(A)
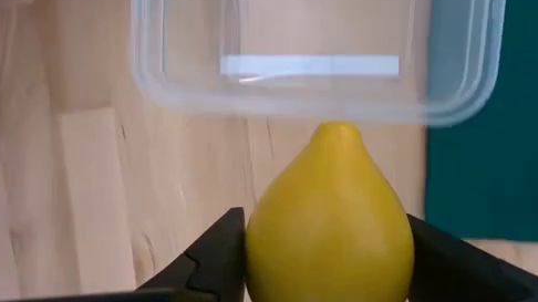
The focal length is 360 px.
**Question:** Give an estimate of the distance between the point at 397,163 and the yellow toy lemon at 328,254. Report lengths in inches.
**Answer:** The distance is about 6.5 inches.

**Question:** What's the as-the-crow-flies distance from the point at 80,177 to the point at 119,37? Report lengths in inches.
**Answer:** Looks like 4.0 inches.

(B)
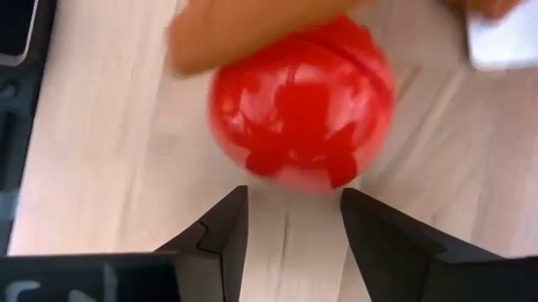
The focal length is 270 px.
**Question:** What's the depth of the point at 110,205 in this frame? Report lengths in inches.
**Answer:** Somewhere near 4.7 inches.

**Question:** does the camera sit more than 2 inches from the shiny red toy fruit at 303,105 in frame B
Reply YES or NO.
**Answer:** YES

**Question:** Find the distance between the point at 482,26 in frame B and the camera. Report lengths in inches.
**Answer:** The camera is 4.1 inches from the point at 482,26 in frame B.

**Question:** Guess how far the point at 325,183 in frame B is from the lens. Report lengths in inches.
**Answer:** Roughly 3.3 inches from the viewpoint.

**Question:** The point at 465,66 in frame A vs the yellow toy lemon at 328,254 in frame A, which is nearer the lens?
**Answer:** The yellow toy lemon at 328,254 in frame A, by the look of it.

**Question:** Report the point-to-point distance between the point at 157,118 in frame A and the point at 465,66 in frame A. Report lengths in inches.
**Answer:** roughly 7.4 inches

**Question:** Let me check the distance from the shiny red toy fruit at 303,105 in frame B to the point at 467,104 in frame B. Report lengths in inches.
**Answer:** The distance is about 3.0 inches.

